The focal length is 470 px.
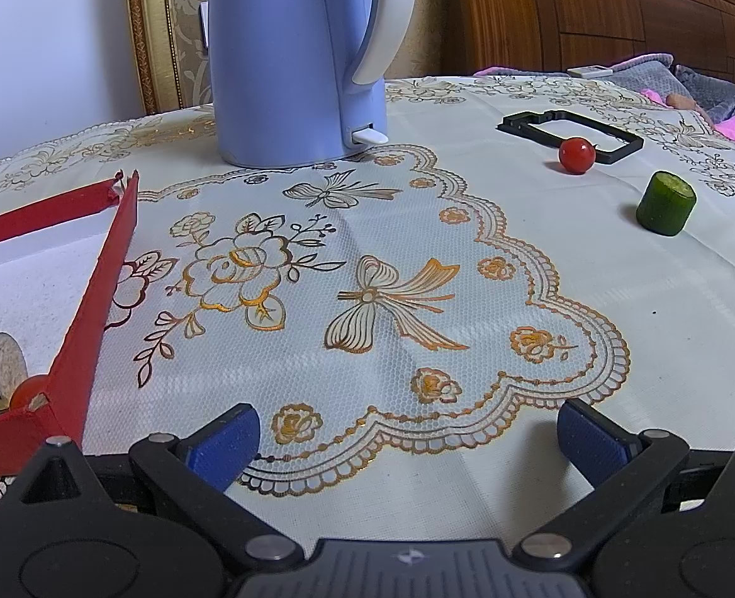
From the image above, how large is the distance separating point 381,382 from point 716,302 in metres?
0.173

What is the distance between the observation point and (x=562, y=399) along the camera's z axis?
15.8cm

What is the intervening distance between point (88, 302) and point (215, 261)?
0.270 feet

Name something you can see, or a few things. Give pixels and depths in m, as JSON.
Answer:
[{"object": "kettle", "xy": [296, 21], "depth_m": 0.284}, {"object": "cucumber stub", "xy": [667, 204], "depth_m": 0.232}, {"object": "tomato", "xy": [577, 155], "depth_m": 0.303}]

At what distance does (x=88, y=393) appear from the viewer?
16.7 centimetres

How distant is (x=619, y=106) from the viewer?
0.465m

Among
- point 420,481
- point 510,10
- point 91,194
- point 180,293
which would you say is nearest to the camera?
point 420,481

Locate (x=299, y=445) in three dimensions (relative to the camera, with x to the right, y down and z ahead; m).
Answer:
(-0.023, 0.049, 0.151)

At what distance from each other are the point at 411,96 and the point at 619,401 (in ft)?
1.435

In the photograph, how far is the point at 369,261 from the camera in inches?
9.16

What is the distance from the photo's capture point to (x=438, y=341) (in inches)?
7.32

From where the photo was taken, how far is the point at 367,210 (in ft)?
0.904

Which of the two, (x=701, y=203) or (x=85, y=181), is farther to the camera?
(x=85, y=181)

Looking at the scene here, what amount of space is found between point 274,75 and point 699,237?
0.305m

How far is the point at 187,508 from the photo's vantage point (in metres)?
0.067

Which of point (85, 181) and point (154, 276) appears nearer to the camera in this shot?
point (154, 276)

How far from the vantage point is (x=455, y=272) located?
0.223 meters

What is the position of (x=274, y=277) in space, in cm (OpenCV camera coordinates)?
(-4.6, -1.0, 22.8)
